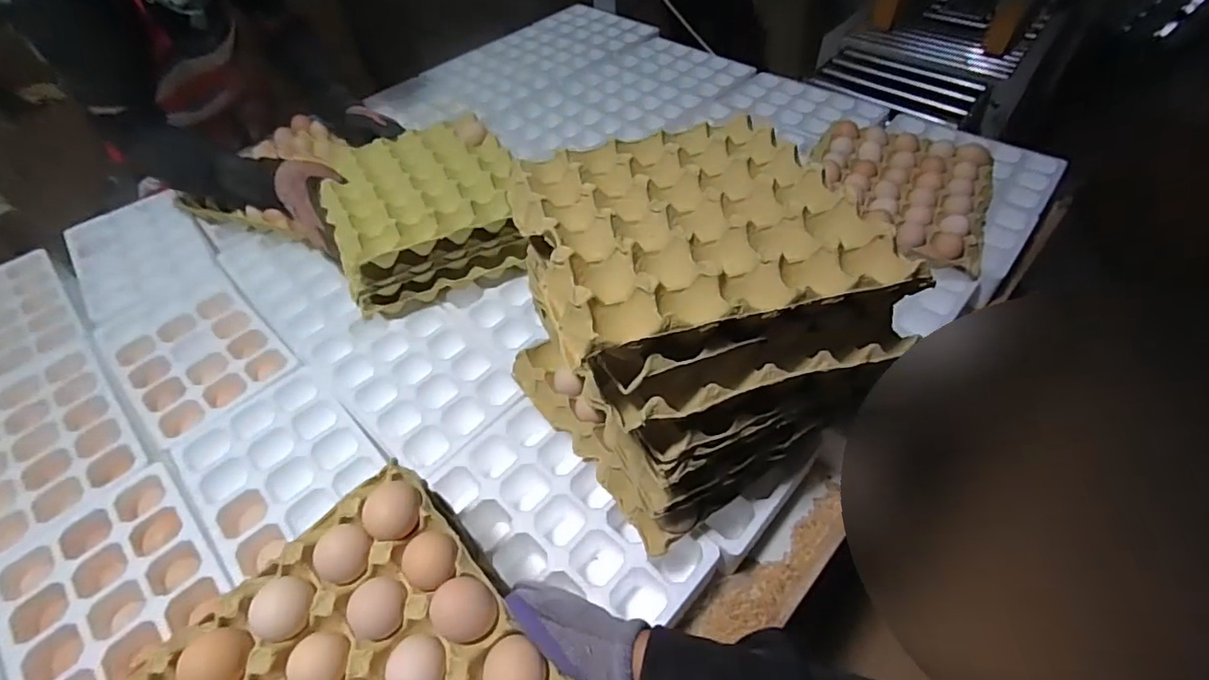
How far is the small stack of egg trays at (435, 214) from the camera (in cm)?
83.9
